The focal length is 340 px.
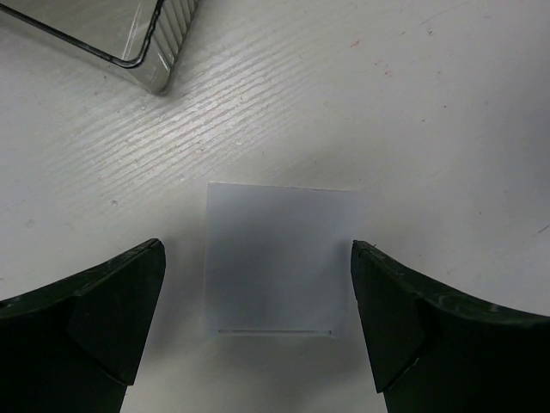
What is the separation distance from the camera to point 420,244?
0.183 meters

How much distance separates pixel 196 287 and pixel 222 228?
0.034 m

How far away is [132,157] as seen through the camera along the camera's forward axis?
161 millimetres

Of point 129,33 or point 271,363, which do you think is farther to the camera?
point 271,363

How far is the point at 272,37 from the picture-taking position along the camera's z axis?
0.161 meters

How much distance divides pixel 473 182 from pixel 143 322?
0.177 metres

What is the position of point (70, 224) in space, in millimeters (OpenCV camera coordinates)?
(-96, 7, 162)

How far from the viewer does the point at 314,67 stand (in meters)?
0.165

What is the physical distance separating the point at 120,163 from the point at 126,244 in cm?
3.9

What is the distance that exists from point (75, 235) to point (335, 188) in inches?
5.15

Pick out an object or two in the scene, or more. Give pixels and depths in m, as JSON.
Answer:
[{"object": "drawer", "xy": [129, 40], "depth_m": 0.154}]

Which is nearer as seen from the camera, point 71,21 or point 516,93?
point 71,21

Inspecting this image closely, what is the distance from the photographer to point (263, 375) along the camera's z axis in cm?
18.2

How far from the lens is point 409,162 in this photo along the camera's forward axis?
17.6 cm

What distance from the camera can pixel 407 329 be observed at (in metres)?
0.087

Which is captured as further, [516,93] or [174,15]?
[516,93]

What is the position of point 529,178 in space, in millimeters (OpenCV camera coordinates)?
(145, -17, 185)

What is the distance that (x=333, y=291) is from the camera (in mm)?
179
